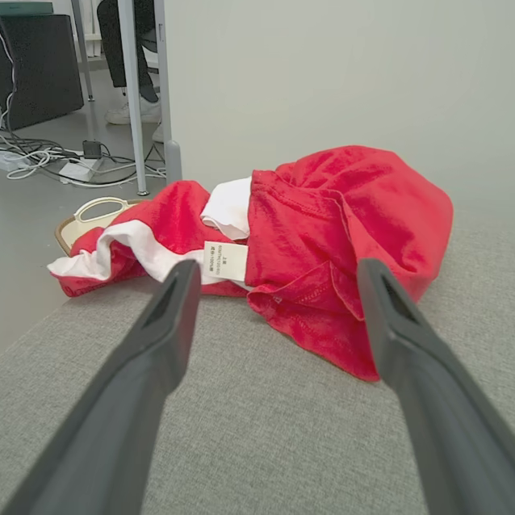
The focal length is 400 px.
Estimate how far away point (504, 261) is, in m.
0.358
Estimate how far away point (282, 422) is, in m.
0.204
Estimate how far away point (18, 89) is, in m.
1.554
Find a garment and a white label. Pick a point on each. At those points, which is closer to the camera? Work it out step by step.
Garment: pixel (348, 219), depth ≈ 25.1 cm
White label: pixel (222, 253), depth ≈ 27.7 cm
Comparison: 25.1 < 27.7
Closer to the camera: garment
